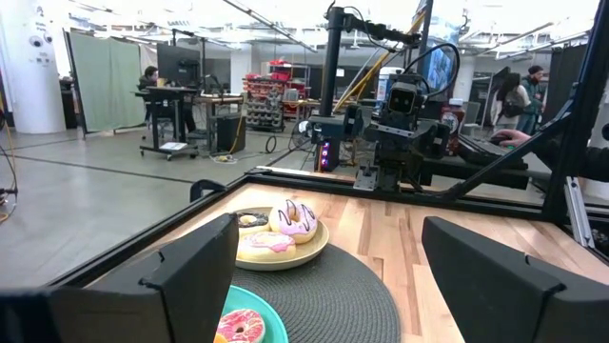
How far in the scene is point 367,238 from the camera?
0.458m

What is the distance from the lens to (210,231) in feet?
0.286

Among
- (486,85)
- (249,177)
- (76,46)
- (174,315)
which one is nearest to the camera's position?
(174,315)

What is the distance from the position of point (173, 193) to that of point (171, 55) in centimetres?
102.0

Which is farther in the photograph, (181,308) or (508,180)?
(508,180)

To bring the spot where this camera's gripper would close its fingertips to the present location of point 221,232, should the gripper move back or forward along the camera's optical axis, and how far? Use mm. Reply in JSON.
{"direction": "back", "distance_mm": 22}

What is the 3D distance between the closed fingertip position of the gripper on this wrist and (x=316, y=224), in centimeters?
33.7

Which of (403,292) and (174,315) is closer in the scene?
(174,315)

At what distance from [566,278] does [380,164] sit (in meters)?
0.545

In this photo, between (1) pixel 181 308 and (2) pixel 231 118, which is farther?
(2) pixel 231 118

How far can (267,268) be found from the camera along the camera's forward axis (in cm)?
37.1

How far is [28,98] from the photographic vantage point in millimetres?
3025

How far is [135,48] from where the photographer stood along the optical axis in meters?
2.779

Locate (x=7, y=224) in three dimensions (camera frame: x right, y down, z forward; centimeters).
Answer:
(-172.5, 28.8, 175.5)

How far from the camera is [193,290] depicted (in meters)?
0.070

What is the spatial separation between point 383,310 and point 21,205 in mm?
2544

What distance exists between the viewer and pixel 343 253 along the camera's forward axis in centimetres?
41.8

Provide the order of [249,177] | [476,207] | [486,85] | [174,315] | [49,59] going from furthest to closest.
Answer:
[49,59]
[486,85]
[249,177]
[476,207]
[174,315]

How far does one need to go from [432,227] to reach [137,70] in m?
3.328

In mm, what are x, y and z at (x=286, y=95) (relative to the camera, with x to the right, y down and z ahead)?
(-155, -591, 2328)

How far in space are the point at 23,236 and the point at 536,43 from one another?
3210 mm

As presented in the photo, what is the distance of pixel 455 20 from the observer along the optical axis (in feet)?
5.941

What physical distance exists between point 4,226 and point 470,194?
7.687ft

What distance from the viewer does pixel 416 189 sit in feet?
2.038

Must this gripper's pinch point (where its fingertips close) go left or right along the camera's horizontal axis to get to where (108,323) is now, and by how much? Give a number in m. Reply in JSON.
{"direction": "left", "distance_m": 0.039}

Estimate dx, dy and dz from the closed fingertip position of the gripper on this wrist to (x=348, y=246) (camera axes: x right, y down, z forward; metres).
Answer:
(0.048, 0.083, 0.326)

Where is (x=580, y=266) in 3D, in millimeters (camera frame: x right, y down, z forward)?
(364, 123, 407)
